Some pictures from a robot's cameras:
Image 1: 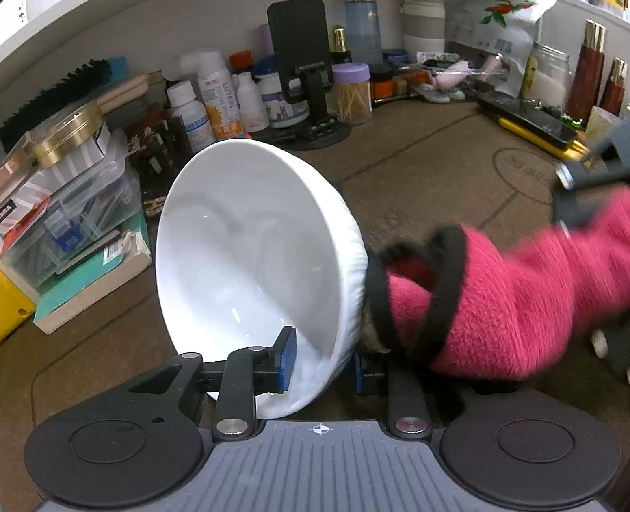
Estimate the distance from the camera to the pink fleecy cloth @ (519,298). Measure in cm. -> Its depth is about 7 cm.
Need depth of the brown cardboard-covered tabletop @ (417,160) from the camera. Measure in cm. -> 29 cm, roughly.
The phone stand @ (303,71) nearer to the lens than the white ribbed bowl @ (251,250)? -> No.
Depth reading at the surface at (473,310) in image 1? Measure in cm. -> The surface at (473,310) in image 1 sits about 7 cm away.
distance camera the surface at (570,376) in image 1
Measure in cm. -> It's 12 cm away.
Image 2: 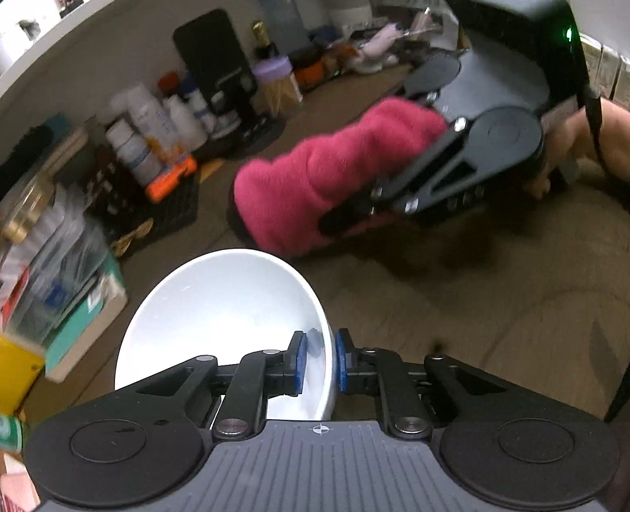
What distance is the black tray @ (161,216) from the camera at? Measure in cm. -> That's 30 cm.
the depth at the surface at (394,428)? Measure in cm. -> Somewhere near 6 cm.
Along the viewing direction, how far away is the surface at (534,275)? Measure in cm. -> Roughly 17 cm from the viewpoint.
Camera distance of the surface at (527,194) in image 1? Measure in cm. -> Roughly 24 cm from the viewpoint.
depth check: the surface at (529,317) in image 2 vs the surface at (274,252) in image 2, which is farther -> The surface at (274,252) in image 2 is more distant.
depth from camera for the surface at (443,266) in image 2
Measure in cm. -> Roughly 20 cm from the viewpoint.
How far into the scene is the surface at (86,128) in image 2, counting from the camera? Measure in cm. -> Maybe 27 cm.
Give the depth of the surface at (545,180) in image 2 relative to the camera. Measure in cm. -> That's 17 cm.
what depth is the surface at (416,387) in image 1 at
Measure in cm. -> Its depth is about 7 cm.
